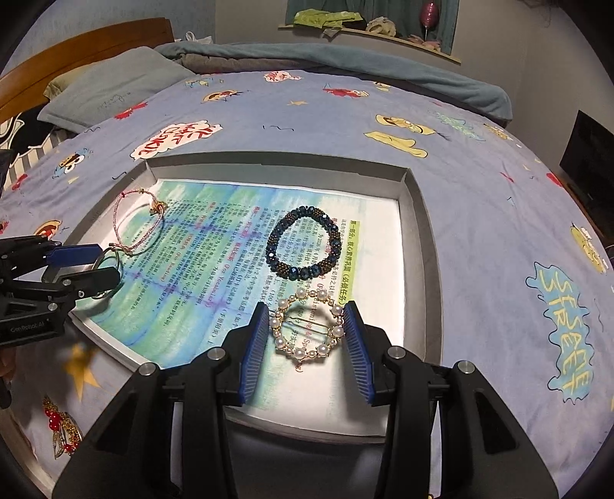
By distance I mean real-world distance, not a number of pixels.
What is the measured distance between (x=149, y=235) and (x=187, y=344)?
117 mm

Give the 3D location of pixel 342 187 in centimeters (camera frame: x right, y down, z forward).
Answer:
(3.5, -5.7, 20.5)

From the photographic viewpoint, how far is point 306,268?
0.513ft

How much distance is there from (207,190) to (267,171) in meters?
0.066

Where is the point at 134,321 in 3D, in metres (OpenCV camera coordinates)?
(-0.116, 0.048, 0.126)

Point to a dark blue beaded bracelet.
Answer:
(304, 242)

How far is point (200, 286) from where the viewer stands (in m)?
0.148

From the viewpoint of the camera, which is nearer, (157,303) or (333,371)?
(333,371)

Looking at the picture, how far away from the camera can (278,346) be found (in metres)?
0.116

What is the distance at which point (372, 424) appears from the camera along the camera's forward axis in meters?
0.088

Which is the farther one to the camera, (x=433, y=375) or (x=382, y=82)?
(x=382, y=82)

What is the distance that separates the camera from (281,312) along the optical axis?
0.432 ft

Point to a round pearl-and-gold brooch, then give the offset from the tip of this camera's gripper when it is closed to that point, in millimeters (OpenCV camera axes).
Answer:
[307, 324], offset (1, 5, 0)

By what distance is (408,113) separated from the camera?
0.466 meters

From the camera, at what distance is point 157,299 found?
0.140m

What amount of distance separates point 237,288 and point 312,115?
0.370 m

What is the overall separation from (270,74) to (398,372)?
36.76 inches

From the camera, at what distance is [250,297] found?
0.144 m

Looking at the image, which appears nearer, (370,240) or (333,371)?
(333,371)
